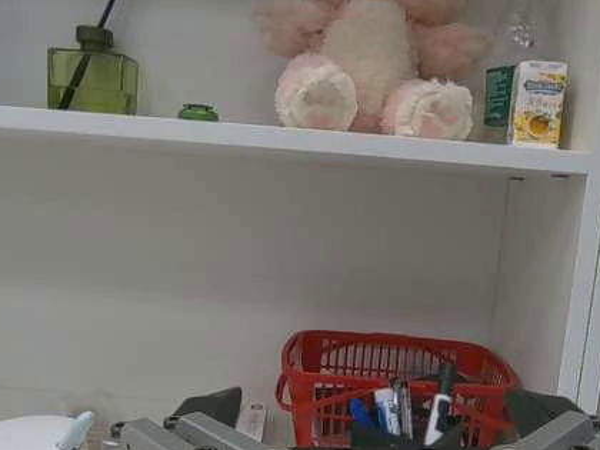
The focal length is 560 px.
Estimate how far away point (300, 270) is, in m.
0.719
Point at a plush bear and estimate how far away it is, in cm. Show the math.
Location: (379, 50)
Edges: (257, 15), (484, 33)
Size in pixels = sqrt((484 - 257)^2 + (33 - 15)^2) = 228 px
Actual size ≈ 23.6 cm
Depth = focal length * actual size / size in pixels = 560 * 23.6 / 228 = 58.0 cm
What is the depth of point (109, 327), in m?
0.732
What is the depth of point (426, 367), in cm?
72.2
